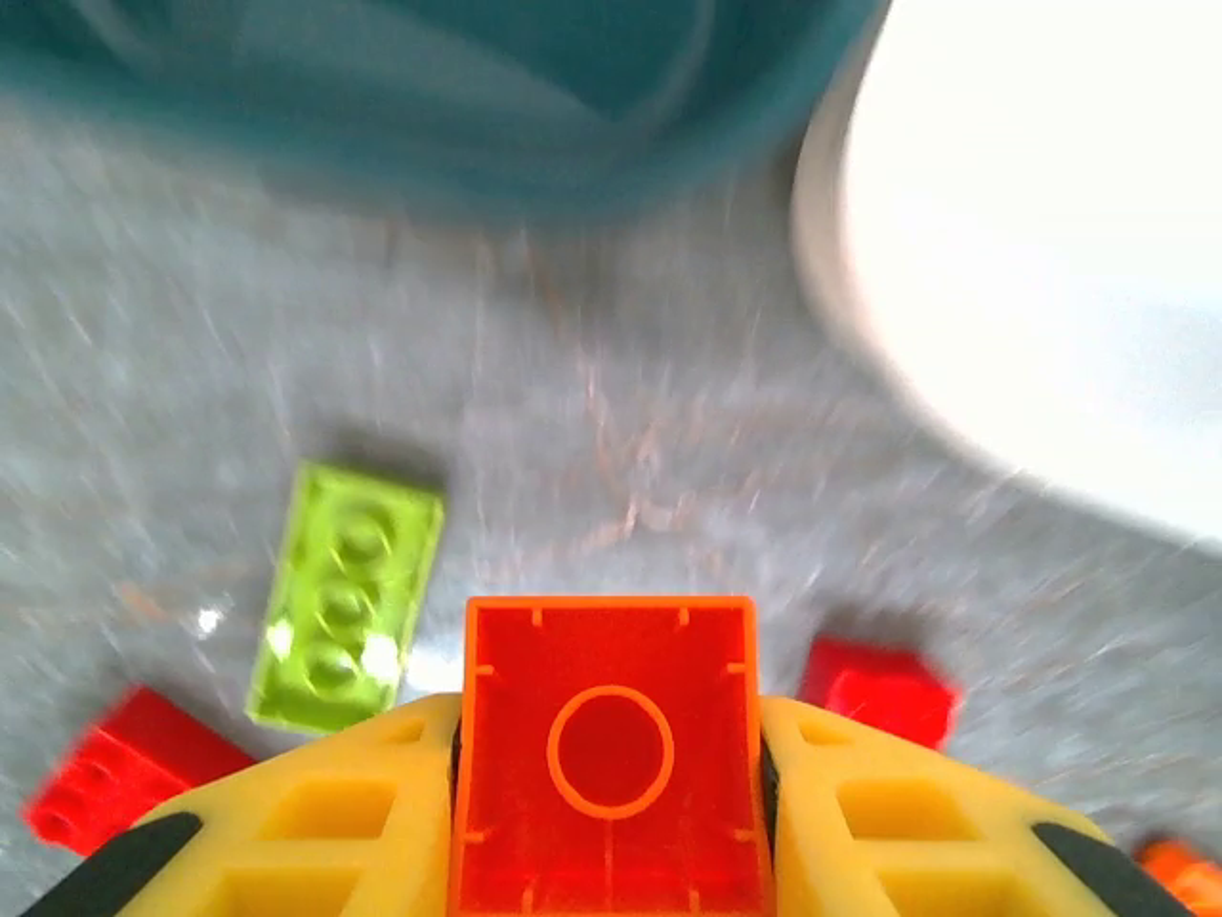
1. Which way should the green oblong lego at (363, 535) slide to get closer to the centre of the photo, right or left?
right
2. Suppose a pointer is wrongly resting on the red lego at (884, 688) instead of the green oblong lego at (363, 535). To fix it, should it slide right or left in the picture?
left
3. Ranked by vertical place in the image, with rank 1 nearest the top edge, which of the red lego at (884, 688) or the green oblong lego at (363, 535) has the higher-numbered rank?
the red lego
